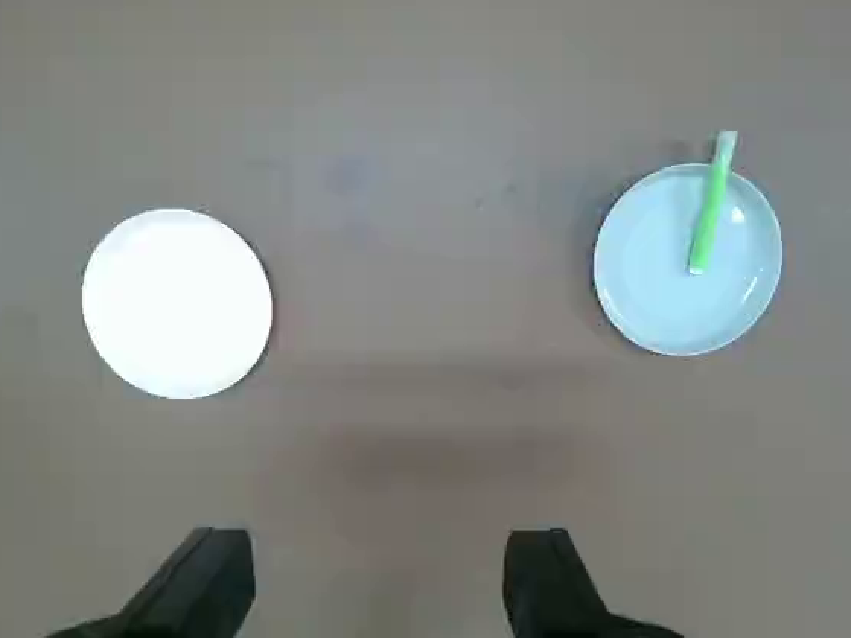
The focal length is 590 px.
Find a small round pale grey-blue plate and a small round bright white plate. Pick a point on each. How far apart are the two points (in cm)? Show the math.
Small round pale grey-blue plate: pixel (659, 312), depth ≈ 58.6 cm
Small round bright white plate: pixel (177, 303), depth ≈ 58.4 cm
Gap in the image plane ≈ 48.0 cm
Depth gap = 58.6 − 58.4 = 0.2 cm
Straight-line distance = √(gap in the image plane² + depth gap²) = √(48.0² + 0.2²) = 48.0 cm
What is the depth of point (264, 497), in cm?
61.8
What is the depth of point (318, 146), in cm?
56.3
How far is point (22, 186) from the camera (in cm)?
56.7
